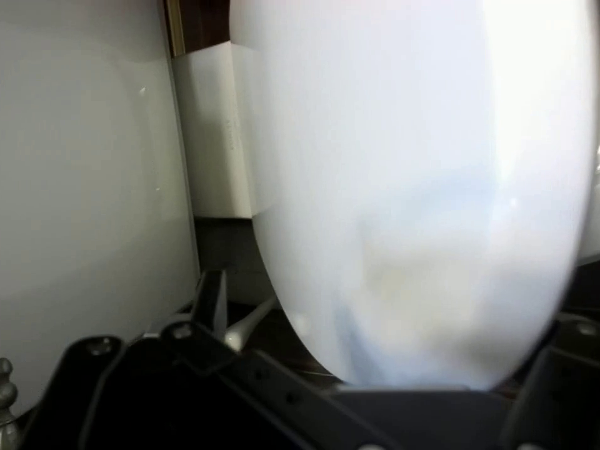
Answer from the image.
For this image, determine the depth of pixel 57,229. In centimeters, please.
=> Approx. 38.3 centimetres.
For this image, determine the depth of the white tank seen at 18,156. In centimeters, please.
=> Approx. 34.6 centimetres.
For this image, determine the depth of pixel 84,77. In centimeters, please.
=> Approx. 41.5 centimetres.
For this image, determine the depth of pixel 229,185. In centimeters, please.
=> Approx. 58.3 centimetres.
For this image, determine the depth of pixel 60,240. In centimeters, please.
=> Approx. 38.8 centimetres.
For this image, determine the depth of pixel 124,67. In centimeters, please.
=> Approx. 46.9 centimetres.
